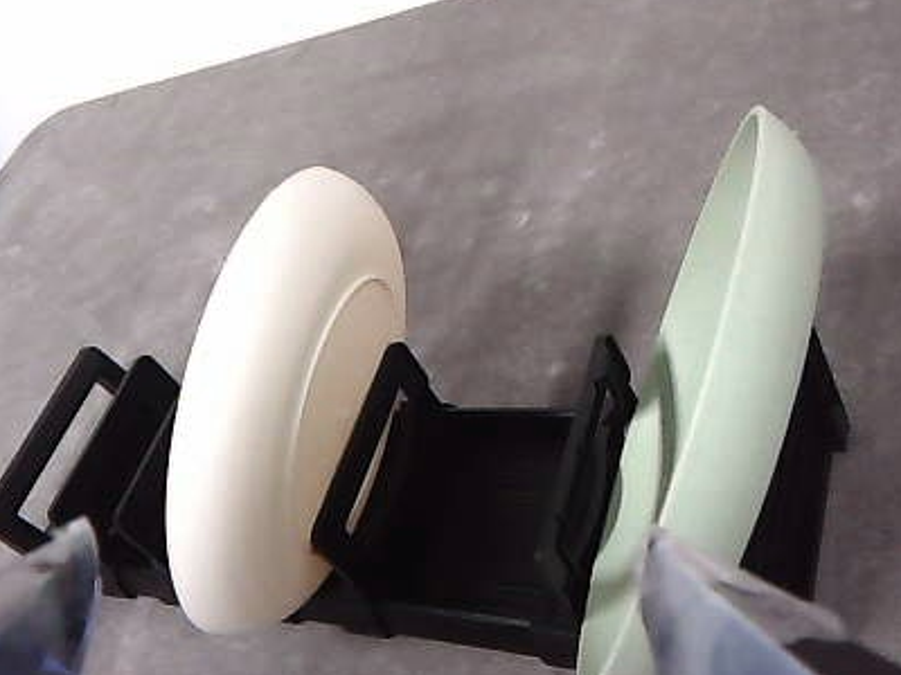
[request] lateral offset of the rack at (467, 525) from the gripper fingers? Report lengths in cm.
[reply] 4.5 cm to the right.
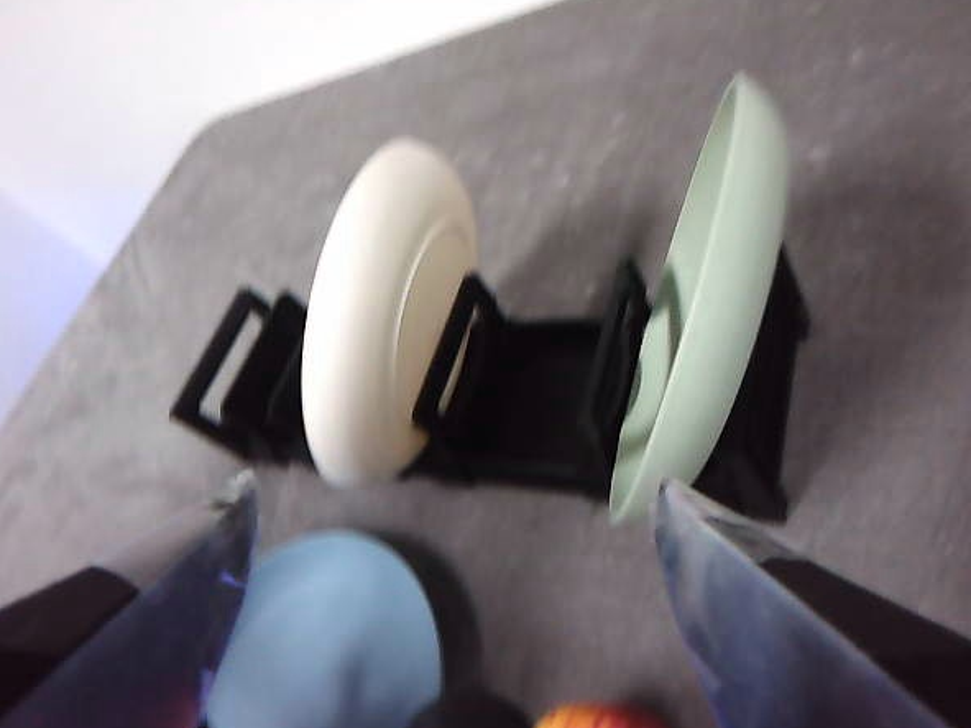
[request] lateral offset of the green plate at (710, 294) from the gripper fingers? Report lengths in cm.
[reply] 8.1 cm to the right.
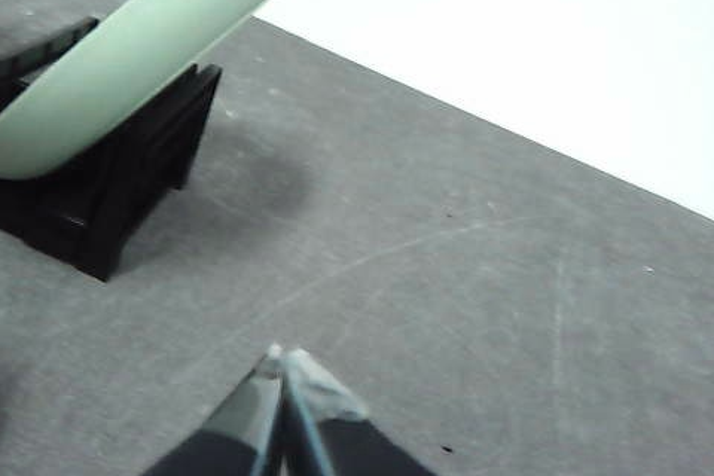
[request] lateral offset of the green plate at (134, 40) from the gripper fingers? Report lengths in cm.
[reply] 5.2 cm to the left.
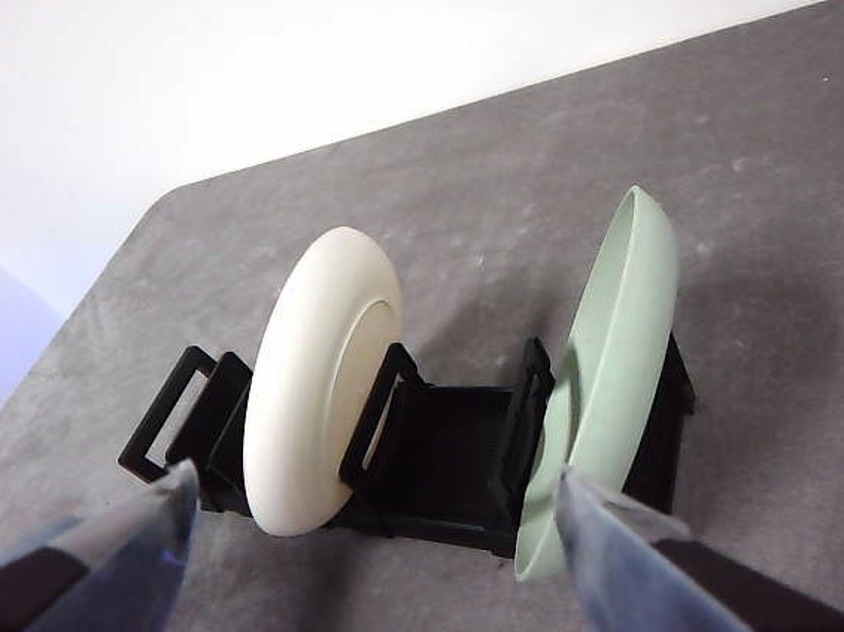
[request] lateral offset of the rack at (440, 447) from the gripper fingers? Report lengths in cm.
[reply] 4.5 cm to the right.
